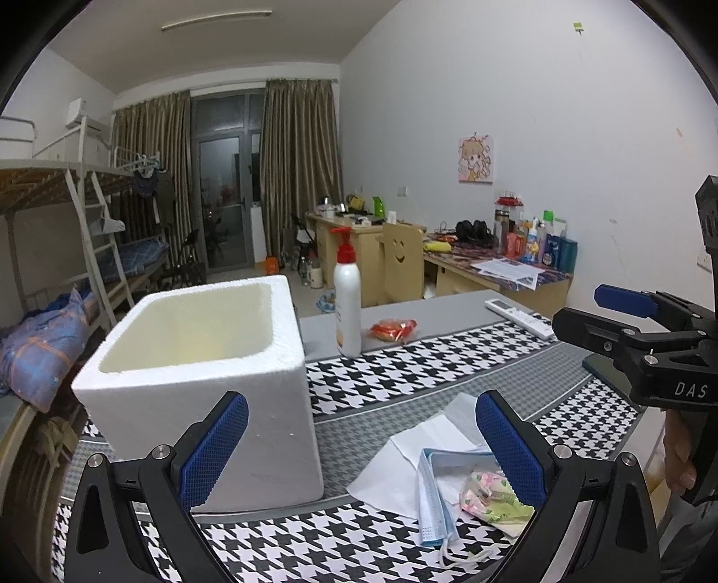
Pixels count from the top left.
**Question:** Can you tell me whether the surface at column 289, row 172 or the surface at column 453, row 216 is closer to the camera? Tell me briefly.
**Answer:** Closer: the surface at column 453, row 216

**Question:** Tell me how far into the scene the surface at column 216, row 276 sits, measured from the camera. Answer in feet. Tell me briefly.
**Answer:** Roughly 11.1 ft from the viewpoint.

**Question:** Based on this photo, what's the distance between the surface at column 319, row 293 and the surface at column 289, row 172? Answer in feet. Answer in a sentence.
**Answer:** That's roughly 6.2 ft.

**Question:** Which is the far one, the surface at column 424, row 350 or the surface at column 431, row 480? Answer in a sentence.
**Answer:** The farther one is the surface at column 424, row 350.

